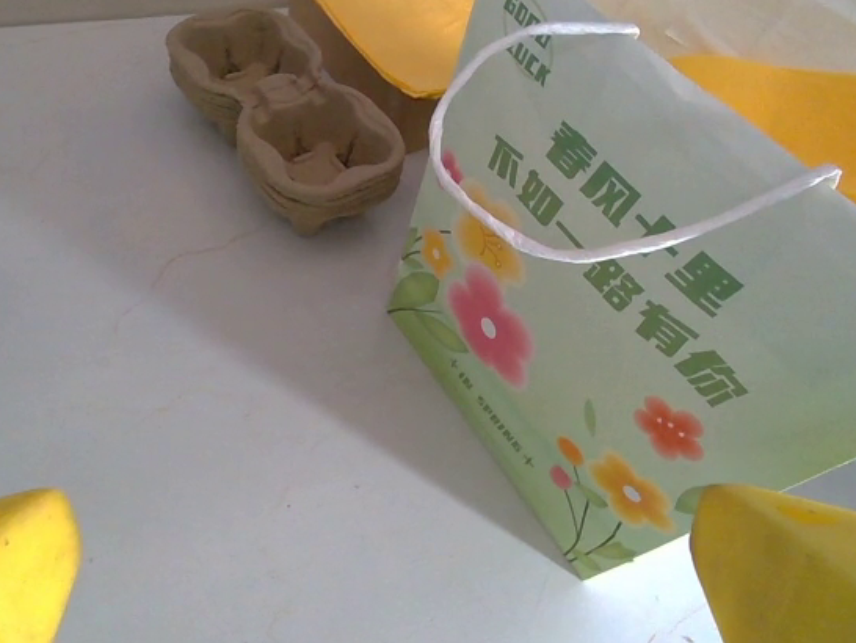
<question>Tool tip moves 19 cm along its heading. Still short of the bag at (623, 292) afterwards?</question>
<answer>nope</answer>
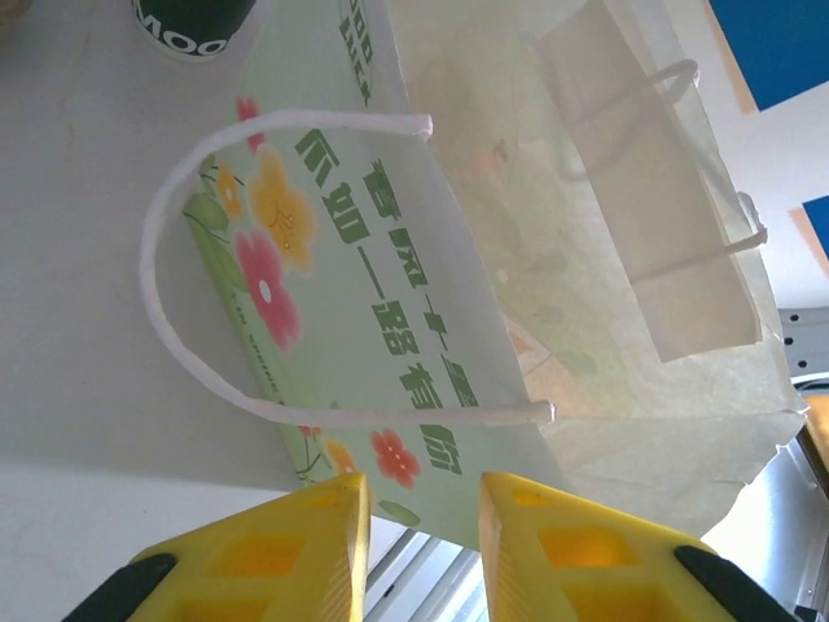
<question>Tool tip moves 60 cm along its heading. Still short of the takeout coffee cup at (192, 26) afterwards?</question>
<answer>nope</answer>
